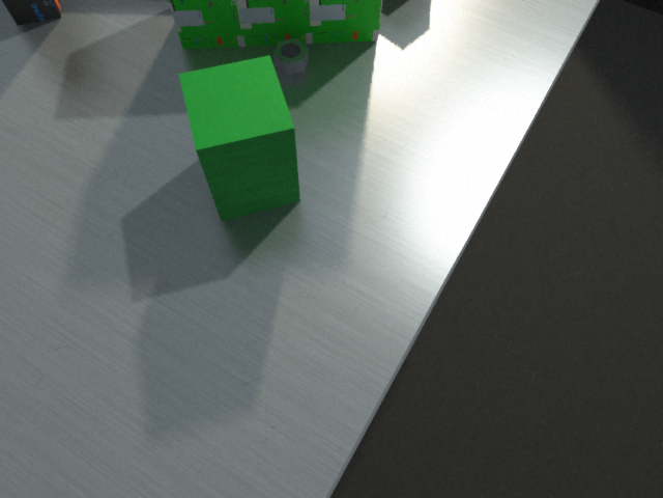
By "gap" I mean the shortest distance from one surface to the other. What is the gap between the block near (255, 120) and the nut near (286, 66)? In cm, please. 6
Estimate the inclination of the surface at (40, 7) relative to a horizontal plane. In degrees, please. 90
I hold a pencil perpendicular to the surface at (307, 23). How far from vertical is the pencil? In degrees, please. 90
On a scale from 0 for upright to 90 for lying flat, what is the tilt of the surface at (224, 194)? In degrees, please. 0
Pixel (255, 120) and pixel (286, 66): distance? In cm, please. 14
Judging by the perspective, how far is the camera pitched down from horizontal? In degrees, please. 63
